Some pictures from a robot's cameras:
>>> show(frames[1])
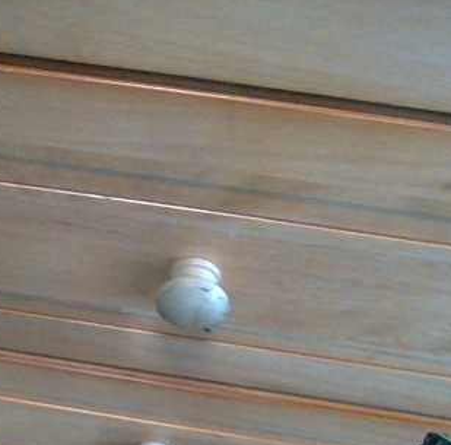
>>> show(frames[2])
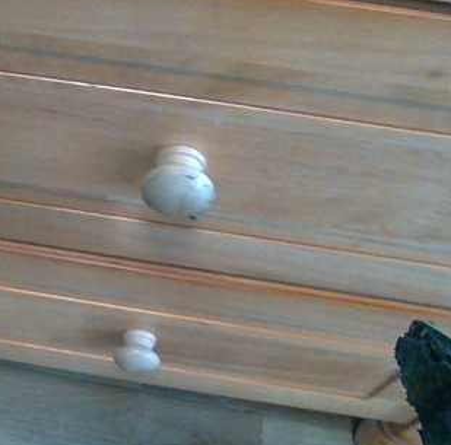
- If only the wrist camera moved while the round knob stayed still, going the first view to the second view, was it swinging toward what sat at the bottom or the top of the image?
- the bottom
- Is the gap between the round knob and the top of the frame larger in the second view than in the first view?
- no
